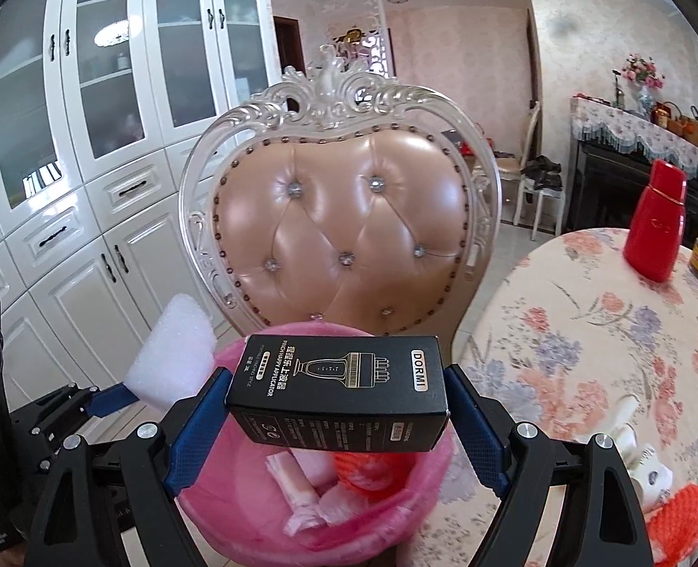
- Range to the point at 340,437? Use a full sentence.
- From the viewpoint of this photo, the point at 340,437 is 4.0 in away.
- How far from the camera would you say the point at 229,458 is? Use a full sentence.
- The depth of the point at 229,458 is 11.1 in.
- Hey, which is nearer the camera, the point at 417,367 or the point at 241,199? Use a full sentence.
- Of the point at 241,199 and the point at 417,367, the one nearer the lens is the point at 417,367.
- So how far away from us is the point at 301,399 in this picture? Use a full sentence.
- The camera depth at the point at 301,399 is 3.8 in.
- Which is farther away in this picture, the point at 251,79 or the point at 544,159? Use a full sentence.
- Between the point at 251,79 and the point at 544,159, the greater distance from the camera belongs to the point at 544,159.
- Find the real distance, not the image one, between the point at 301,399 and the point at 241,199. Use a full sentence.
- As the crow flies, the point at 301,399 to the point at 241,199 is 16.0 in.
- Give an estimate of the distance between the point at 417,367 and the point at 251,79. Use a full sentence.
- The Euclidean distance from the point at 417,367 to the point at 251,79 measures 65.3 in.
